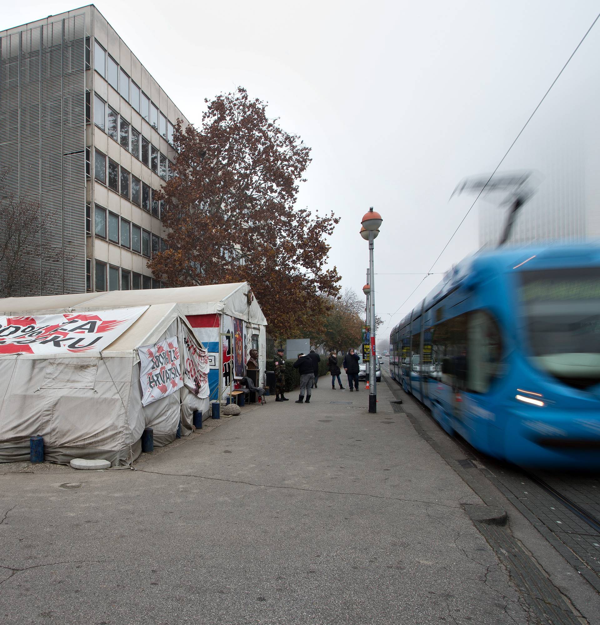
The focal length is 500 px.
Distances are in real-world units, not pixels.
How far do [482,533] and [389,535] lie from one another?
2.73 feet

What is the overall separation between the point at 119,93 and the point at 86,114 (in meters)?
3.11

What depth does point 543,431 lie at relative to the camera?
5.54 metres

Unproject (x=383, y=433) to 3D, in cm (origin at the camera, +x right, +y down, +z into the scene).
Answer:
(170, 244, 1006)

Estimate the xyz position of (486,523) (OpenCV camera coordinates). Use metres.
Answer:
(1.74, 1.97, 4.64)

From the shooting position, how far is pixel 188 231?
24906 millimetres

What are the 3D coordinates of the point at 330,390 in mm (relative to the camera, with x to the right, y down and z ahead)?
(1413, 3592, 22844)

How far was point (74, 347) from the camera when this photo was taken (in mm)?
7781

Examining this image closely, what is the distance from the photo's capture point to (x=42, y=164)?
77.3 feet

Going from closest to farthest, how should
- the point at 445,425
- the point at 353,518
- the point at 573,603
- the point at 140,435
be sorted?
1. the point at 573,603
2. the point at 353,518
3. the point at 140,435
4. the point at 445,425

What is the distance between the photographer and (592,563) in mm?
3799

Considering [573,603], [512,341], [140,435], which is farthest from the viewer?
[140,435]

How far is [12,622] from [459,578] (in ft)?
9.36

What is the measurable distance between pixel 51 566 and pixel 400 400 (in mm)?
15063

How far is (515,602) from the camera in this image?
3.16m

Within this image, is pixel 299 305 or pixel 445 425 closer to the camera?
pixel 445 425

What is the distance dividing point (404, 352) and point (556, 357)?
14314 millimetres

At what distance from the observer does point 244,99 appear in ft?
90.7

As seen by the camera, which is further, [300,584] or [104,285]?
[104,285]

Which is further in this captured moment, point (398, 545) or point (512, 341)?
point (512, 341)

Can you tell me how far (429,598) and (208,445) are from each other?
607 centimetres

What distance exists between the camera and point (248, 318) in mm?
17000

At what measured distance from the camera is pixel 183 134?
3025cm
